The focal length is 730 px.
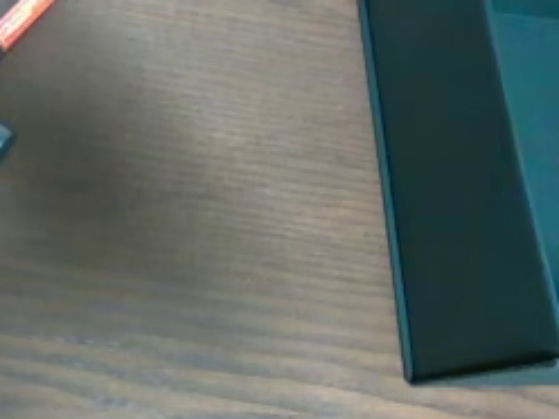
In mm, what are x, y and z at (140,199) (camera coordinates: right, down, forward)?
(-55, -4, 283)

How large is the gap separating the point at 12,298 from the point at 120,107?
0.090 meters

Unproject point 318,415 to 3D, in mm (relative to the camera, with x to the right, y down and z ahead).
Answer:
(14, 78, 283)

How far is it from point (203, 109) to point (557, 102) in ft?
0.577

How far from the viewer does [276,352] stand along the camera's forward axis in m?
0.285

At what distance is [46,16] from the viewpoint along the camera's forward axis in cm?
29.3

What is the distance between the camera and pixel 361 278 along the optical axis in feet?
1.017

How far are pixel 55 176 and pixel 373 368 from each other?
145mm

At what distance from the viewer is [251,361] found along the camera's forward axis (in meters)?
0.280

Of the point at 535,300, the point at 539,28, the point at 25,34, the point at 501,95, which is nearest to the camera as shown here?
the point at 535,300

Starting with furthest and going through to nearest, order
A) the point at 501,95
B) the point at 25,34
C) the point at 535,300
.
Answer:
1. the point at 25,34
2. the point at 501,95
3. the point at 535,300

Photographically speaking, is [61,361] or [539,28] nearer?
[61,361]

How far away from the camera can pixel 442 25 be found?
11.64 inches

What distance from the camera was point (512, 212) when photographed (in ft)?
0.835

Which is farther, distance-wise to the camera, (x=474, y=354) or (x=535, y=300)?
(x=474, y=354)

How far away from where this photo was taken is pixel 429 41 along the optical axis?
0.303m

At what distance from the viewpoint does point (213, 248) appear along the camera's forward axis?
28.8 cm

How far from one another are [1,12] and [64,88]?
0.042 metres

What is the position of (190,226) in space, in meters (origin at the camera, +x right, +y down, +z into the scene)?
(-0.036, 0.007, 0.288)

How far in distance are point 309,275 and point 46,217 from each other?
0.352 feet

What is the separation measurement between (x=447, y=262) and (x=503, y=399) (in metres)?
0.072

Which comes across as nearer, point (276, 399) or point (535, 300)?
point (535, 300)

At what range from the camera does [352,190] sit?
32.2 cm
